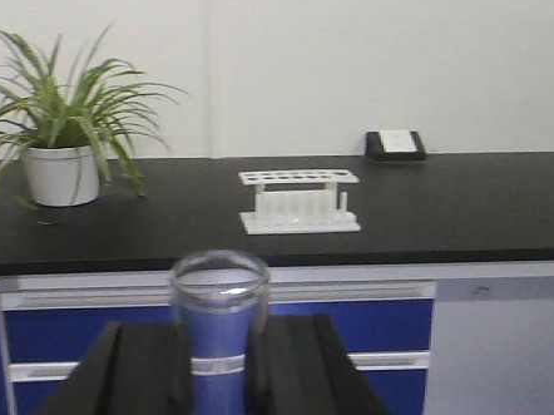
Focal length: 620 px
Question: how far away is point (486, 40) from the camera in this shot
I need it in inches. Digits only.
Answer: 70.1

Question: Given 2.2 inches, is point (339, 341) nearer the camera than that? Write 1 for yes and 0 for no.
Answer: 0

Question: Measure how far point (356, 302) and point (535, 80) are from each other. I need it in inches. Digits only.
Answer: 41.2

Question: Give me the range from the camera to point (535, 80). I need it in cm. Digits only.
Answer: 184.0

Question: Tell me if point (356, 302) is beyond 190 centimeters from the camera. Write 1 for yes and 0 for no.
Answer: 0

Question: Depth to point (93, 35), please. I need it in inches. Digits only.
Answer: 62.4

